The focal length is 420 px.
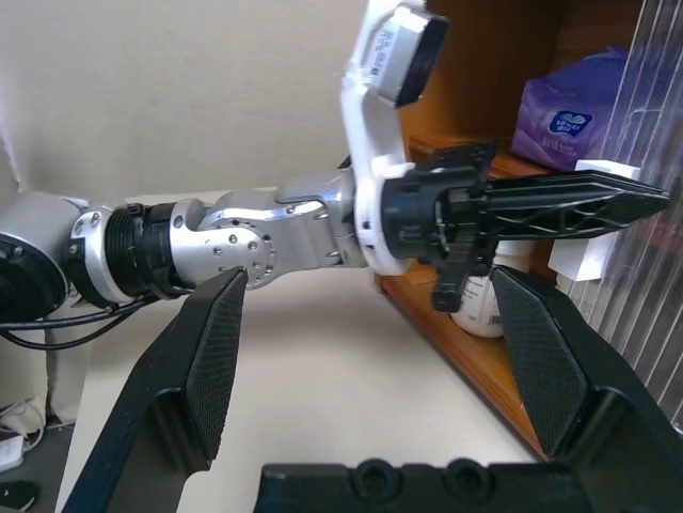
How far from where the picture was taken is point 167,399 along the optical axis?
67 mm

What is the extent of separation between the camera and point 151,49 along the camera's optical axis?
81.6cm

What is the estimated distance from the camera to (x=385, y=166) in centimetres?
21.3

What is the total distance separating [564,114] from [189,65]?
77.9 cm

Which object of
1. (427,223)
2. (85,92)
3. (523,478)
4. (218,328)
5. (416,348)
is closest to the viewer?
(523,478)

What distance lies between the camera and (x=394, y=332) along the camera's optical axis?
397mm

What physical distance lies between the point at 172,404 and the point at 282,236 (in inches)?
6.99

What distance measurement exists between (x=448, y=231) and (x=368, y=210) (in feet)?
0.132

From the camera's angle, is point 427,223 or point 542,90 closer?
point 427,223

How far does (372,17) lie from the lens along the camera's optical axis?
0.570ft

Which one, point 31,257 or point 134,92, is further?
point 134,92

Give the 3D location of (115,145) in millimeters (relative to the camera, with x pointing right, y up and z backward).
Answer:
(-450, 223, -861)

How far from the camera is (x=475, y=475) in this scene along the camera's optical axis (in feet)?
0.203

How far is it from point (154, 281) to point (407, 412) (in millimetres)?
202

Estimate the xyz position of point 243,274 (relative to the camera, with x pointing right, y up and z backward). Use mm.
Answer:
(-24, -5, -109)

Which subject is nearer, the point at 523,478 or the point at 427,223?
the point at 523,478

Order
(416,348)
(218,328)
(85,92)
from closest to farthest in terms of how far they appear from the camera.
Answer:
(218,328) < (416,348) < (85,92)

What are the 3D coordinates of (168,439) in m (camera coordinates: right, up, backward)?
(-0.028, -0.031, -0.070)

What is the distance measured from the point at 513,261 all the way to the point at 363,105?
0.517 ft

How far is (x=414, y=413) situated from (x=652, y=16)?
267mm

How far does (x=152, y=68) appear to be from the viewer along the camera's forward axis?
828 millimetres

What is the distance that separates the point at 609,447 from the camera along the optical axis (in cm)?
6.9

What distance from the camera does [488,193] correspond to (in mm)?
190
